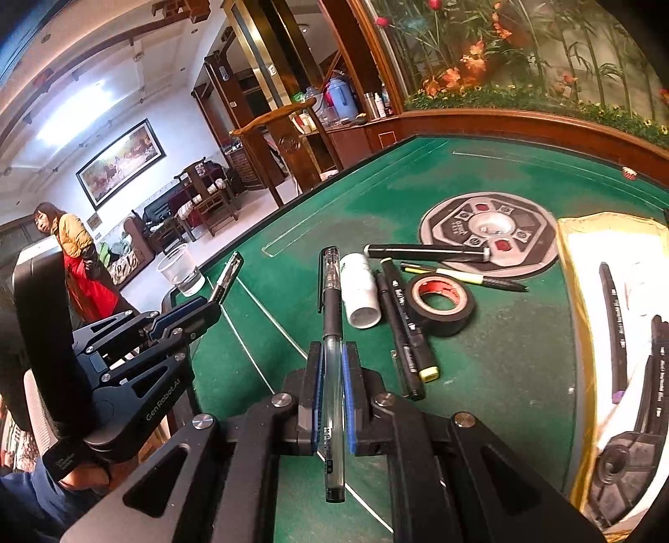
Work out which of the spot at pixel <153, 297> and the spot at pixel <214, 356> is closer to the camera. spot at pixel <214, 356>
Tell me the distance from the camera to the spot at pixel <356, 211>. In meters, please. 0.421
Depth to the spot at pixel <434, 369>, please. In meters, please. 0.167
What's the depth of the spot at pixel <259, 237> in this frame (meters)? 0.493
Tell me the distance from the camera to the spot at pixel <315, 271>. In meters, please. 0.330
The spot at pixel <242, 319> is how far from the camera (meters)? 0.311
